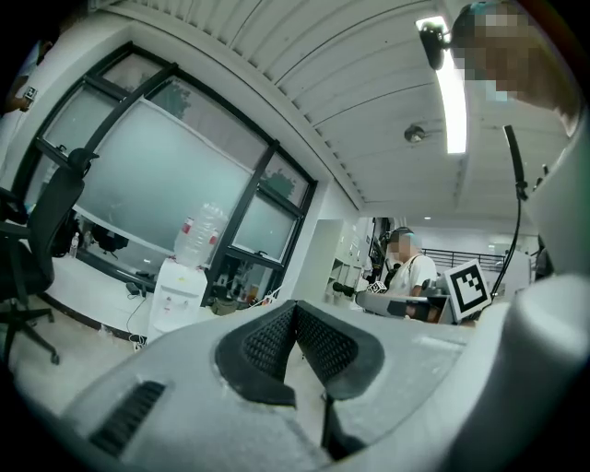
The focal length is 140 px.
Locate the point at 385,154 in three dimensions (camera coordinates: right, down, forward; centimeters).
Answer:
(130.0, -109.8, 163.2)

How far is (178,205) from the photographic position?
3.577 feet

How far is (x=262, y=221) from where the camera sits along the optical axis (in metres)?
1.754

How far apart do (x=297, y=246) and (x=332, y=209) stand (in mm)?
851

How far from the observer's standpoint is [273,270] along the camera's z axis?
2.065m

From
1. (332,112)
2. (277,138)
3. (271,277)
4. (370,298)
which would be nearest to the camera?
(370,298)

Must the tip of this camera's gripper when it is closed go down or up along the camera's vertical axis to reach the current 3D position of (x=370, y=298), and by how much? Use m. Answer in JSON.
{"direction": "down", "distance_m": 0.041}

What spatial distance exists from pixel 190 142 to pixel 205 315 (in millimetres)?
1744

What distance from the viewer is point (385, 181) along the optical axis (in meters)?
2.108

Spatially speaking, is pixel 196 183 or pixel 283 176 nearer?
pixel 196 183

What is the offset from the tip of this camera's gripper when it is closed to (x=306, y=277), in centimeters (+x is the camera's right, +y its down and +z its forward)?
(13.6, 52.2, 156.2)

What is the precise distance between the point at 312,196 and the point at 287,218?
609 millimetres

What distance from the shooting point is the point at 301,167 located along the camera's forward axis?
213.3 cm

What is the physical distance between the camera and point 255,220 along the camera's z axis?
5.551ft

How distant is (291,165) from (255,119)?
0.840m

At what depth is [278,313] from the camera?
8.6 centimetres

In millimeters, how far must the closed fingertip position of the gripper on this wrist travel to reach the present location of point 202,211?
903

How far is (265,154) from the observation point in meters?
1.662

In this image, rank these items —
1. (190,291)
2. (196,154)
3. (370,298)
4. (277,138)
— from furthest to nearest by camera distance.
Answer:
(277,138)
(196,154)
(190,291)
(370,298)

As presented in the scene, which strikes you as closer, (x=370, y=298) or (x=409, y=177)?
(x=370, y=298)

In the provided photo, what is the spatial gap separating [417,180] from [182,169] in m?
3.144

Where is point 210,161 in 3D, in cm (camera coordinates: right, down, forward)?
(-89.7, -73.7, 125.6)

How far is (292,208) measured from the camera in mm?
1994

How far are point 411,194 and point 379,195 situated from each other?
63.5 cm

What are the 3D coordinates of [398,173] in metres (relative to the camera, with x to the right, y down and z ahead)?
(1.661, -0.917, 1.828)

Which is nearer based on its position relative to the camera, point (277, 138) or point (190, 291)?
point (190, 291)

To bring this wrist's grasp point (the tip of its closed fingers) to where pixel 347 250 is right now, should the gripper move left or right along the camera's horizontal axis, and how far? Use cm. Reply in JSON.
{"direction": "right", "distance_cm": 66.6}
